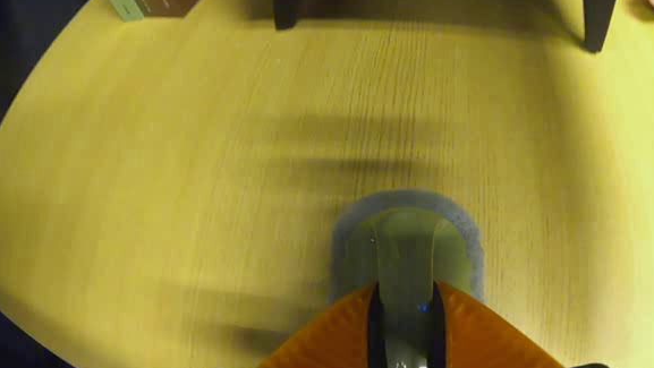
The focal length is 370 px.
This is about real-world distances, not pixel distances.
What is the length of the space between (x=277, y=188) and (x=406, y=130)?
0.054 m

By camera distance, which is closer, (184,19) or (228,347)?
(228,347)

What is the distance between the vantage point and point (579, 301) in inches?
4.06

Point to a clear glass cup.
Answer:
[407, 253]

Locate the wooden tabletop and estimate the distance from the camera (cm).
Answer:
[181, 167], 14.6 cm

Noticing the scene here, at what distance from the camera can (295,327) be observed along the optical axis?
4.71 inches

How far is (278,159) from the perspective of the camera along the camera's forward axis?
0.456ft

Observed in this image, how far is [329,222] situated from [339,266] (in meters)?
0.018

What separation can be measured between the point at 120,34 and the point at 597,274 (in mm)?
277

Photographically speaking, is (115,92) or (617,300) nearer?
(617,300)

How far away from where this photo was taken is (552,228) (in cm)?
11.3

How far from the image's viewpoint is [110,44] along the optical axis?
183 millimetres

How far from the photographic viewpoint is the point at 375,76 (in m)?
0.143

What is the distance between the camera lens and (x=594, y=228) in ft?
0.359

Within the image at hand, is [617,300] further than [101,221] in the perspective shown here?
No

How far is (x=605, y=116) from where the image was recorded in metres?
0.121

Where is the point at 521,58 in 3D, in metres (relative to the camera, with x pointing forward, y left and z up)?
(0.135, -0.083, 0.062)

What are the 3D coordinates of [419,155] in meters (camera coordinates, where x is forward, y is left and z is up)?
(0.130, -0.033, 0.011)

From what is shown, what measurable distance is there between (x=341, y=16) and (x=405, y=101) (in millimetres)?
62
